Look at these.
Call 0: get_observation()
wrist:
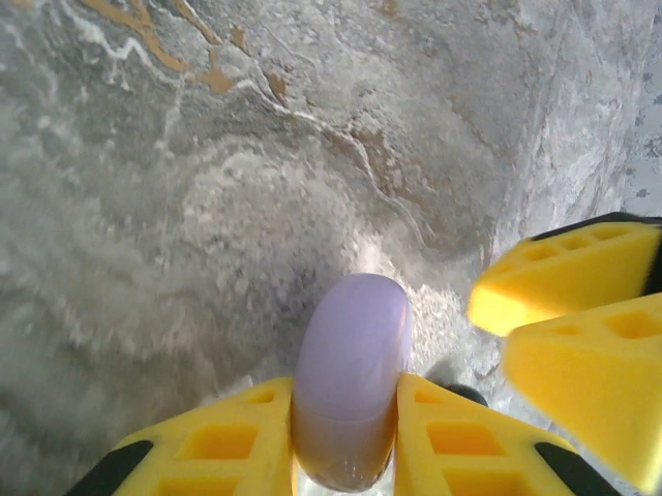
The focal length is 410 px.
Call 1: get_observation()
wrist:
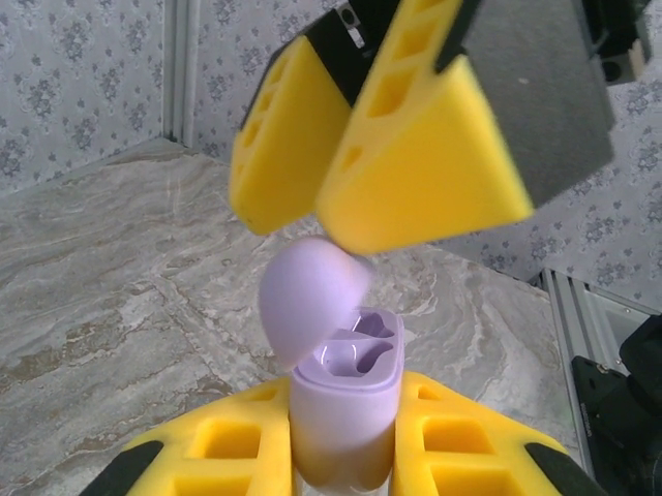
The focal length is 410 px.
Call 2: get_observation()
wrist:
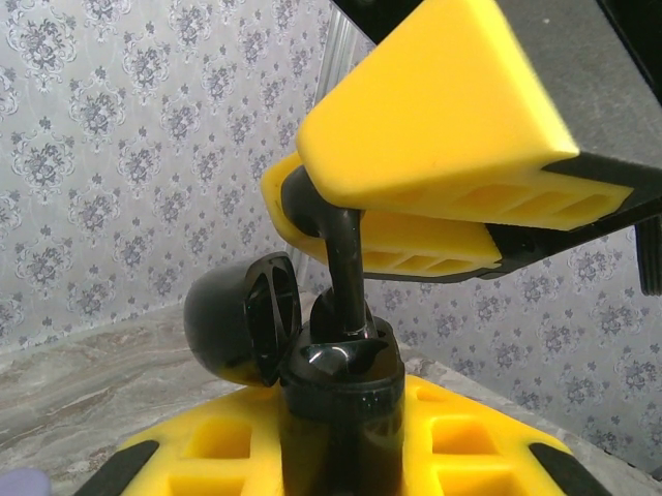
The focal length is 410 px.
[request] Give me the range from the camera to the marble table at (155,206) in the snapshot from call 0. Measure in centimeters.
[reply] 7.7
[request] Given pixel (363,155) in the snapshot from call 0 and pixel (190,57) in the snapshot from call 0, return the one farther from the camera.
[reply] pixel (363,155) in the snapshot from call 0
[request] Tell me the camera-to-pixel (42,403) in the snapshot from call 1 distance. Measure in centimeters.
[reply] 31.6
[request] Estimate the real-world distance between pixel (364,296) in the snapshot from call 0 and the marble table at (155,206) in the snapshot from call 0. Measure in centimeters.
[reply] 4.5
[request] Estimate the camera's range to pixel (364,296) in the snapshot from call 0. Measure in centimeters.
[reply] 8.6
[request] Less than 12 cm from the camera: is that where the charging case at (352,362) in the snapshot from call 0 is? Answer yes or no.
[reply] Yes.
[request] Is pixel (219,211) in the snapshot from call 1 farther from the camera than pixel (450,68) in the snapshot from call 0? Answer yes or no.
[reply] Yes.
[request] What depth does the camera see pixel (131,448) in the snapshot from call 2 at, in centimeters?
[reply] 6.0
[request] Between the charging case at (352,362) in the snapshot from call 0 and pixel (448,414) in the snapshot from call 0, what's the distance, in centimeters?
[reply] 1.9
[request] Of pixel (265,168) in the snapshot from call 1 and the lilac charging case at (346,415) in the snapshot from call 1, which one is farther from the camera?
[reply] pixel (265,168) in the snapshot from call 1
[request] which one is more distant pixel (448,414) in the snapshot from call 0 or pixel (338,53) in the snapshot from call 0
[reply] pixel (338,53) in the snapshot from call 0
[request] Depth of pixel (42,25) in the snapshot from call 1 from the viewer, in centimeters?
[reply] 48.8
